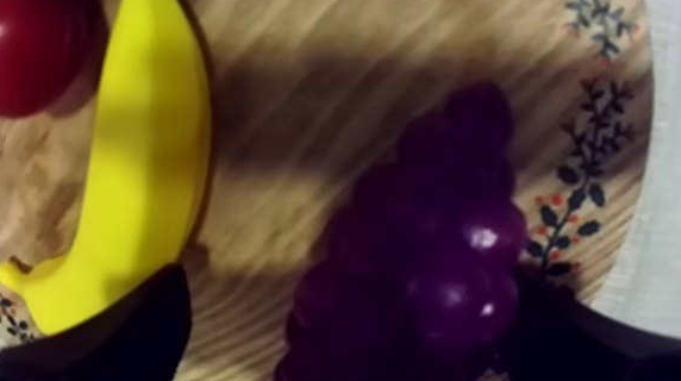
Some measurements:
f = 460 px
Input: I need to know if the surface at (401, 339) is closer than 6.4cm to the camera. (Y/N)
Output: N
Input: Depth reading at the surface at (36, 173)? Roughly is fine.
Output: approx. 16cm
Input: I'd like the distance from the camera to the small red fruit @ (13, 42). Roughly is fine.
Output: approx. 10cm
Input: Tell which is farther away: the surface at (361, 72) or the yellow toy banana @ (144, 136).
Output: the surface at (361, 72)
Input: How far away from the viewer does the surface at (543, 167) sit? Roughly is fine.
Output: approx. 13cm
